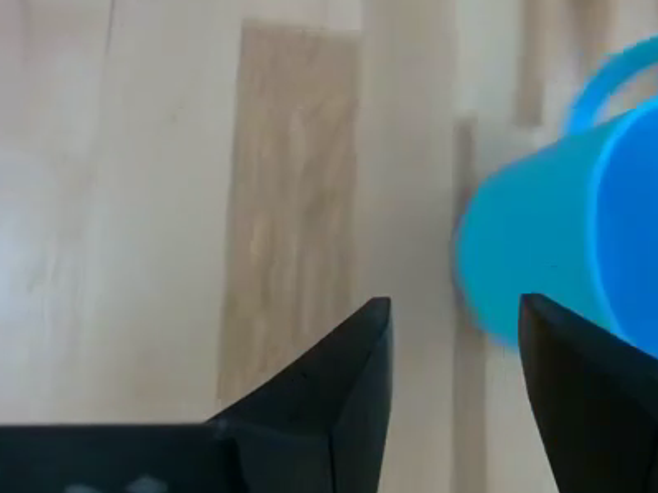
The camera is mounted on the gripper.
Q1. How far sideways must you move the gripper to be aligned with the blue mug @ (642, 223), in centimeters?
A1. 8.1 to the right

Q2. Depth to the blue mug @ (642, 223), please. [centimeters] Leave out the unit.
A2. 20.6

